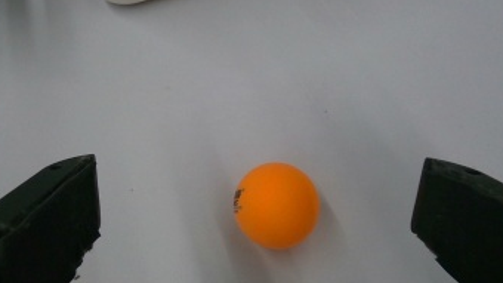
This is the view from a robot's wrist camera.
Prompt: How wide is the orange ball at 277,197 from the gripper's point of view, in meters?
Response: Around 0.037 meters

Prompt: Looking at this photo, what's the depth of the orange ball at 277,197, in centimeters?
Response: Around 13.7 centimeters

